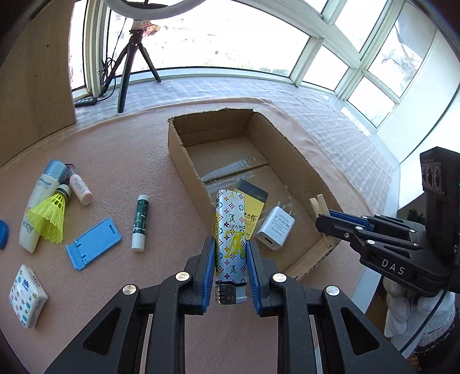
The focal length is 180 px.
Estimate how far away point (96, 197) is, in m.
0.197
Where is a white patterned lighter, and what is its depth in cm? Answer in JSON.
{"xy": [230, 230], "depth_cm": 12.2}
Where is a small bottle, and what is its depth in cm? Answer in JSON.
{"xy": [81, 190], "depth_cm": 17.5}
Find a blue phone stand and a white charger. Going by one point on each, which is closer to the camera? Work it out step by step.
Blue phone stand: at (93, 243), depth: about 16.2 cm
White charger: at (274, 227), depth: about 21.9 cm
Compare the depths: 16.2 < 21.9
Answer: blue phone stand
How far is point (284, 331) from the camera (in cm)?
4.6
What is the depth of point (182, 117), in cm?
23.7
